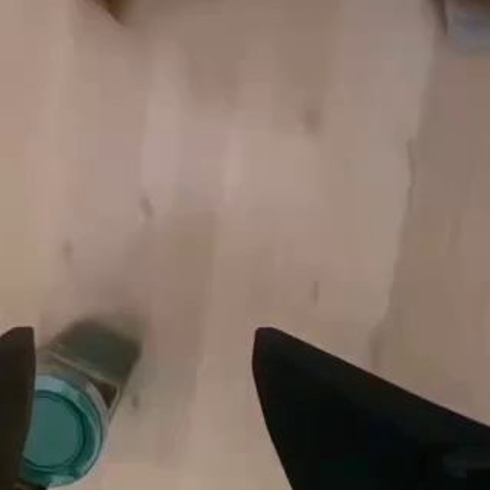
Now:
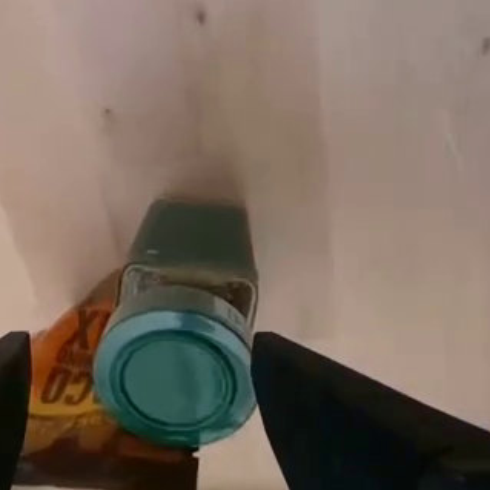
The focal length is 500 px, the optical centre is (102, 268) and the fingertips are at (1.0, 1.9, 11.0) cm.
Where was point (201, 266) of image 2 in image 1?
[93, 367]
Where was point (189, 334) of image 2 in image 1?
[69, 402]
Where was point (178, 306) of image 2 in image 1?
[71, 381]
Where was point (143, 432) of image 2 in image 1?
[21, 466]
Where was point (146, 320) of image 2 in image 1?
[49, 381]
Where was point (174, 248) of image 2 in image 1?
[79, 349]
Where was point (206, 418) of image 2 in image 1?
[59, 465]
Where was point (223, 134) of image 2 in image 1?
[141, 289]
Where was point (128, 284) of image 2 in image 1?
[42, 362]
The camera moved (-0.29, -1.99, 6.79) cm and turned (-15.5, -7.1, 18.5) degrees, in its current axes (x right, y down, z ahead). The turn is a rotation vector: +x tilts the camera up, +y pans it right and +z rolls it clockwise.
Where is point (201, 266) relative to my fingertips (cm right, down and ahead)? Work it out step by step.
Same point in image 1: (93, 367)
Lens distortion: small
Corrected for the turn = (93, 367) rotated by (15.5, 7.1, -18.5) degrees = (164, 221)
Parallax in y = 221 − 266 = -45 px
Pixels from centre = 221 − 268 = -47 px
Depth = (focal length × move down − pixels from centre × move ahead) / parallax = (500 × (-1.99) − (-47) × 6.79) / (-45) = (-995 − (-319.13)) / (-45) = -675.87 / (-45) = 15.0 cm
Right of the camera = (x − centre x) × depth / focal length = (201 − 102) × 15.0 / 500 = 3.0 cm
Down from the camera = (y − centre y) × depth / focal length = (266 − 268) × 15.0 / 500 = -0.1 cm
From the fingertips = (right, down, depth) − fingertips = (3.0, -0.1, 15.0) − (1.0, 1.9, 11.0) = (2.0, -2.0, 4.0) cm
Is that point where the fingertips would close? no
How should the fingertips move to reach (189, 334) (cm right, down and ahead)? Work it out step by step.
Same point in image 1: (69, 402)
Lens distortion: small
Corrected for the turn = (69, 402) rotated by (15.5, 7.1, -18.5) degrees = (152, 260)
Parallax in y = 260 − 334 = -74 px
Pixels from centre = 260 − 268 = -8 px
Depth = (focal length × move down − pixels from centre × move ahead) / parallax = (500 × (-1.99) − (-8) × 6.79) / (-74) = (-995 − (-54.32)) / (-74) = -940.68 / (-74) = 12.7 cm
Right of the camera = (x − centre x) × depth / focal length = (189 − 102) × 12.7 / 500 = 2.2 cm
Down from the camera = (y − centre y) × depth / focal length = (334 − 268) × 12.7 / 500 = 1.7 cm
From the fingertips = (right, down, depth) − fingertips = (2.2, 1.7, 12.7) − (1.0, 1.9, 11.0) = (1.2, -0.2, 1.7) cm
Is that point where the fingertips would close? no
